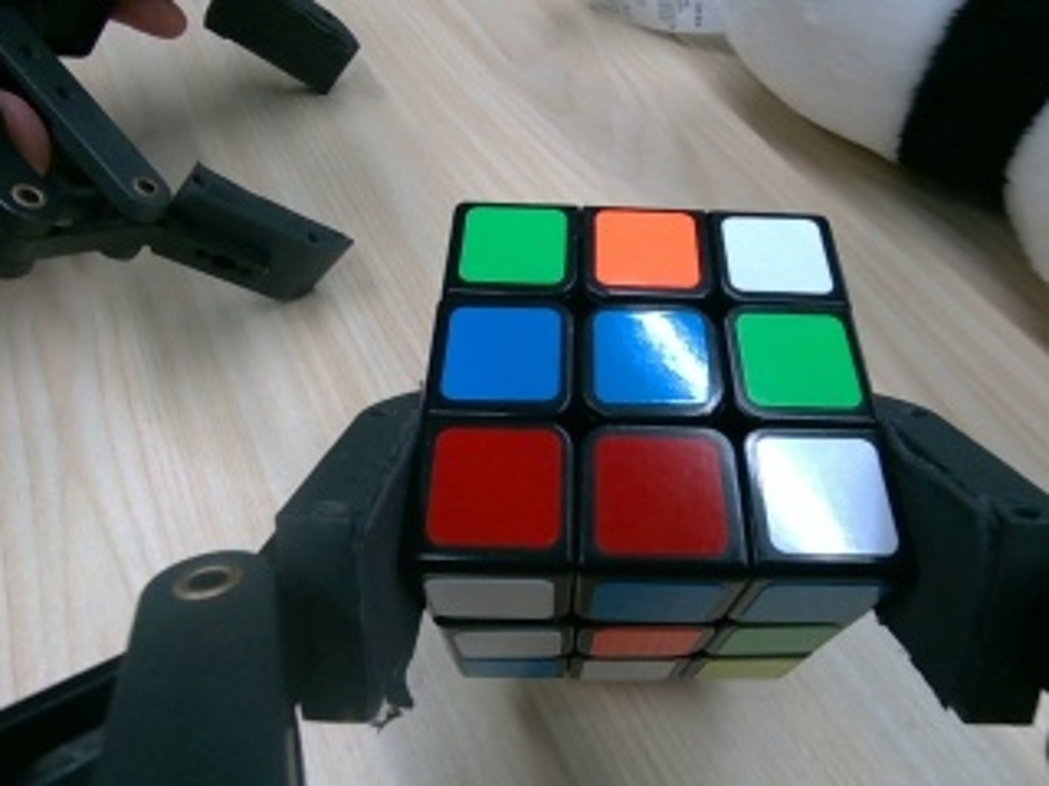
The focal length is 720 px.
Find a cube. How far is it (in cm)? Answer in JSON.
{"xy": [644, 352], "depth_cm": 8.7}
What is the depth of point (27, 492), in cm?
15.8
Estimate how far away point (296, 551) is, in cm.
6.3
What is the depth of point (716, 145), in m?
0.226
